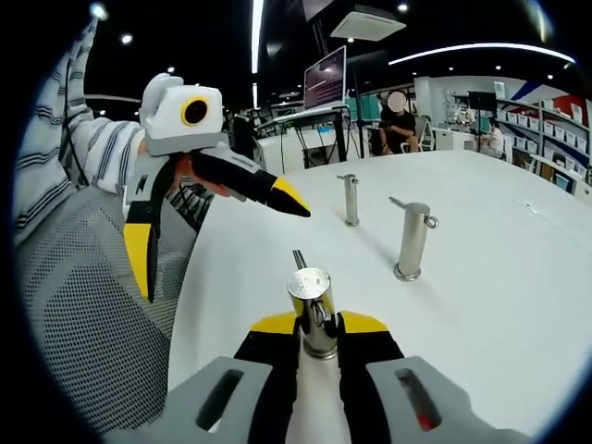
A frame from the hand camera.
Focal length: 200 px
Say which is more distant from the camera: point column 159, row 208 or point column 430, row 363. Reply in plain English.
It would be point column 159, row 208.
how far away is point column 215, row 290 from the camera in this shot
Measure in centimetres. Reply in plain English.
Maybe 17.1 centimeters.
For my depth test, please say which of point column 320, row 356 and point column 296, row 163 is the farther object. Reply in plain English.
Point column 296, row 163, I'd say.
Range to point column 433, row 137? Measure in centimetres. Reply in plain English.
Estimated at 262.3 centimeters.
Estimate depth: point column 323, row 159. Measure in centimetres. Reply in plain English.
Around 235.4 centimeters.
